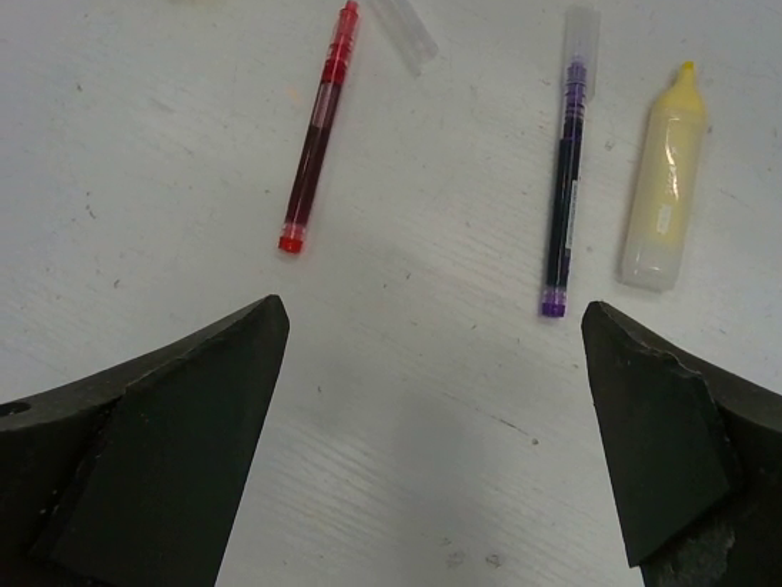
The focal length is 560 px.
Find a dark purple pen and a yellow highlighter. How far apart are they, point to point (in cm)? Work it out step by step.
Dark purple pen: pixel (567, 187), depth ≈ 23.6 cm
Yellow highlighter: pixel (667, 180), depth ≈ 23.3 cm
Difference across the image ≈ 4.2 cm
Depth difference = 23.6 - 23.3 = 0.3 cm
Straight-line distance = sqrt(difference across the image^2 + depth difference^2) = sqrt(4.2^2 + 0.3^2) = 4.2 cm
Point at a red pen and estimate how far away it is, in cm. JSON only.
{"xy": [317, 132], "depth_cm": 23.6}
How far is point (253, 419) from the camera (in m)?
0.129
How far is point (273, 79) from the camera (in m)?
0.247
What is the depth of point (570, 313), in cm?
23.5
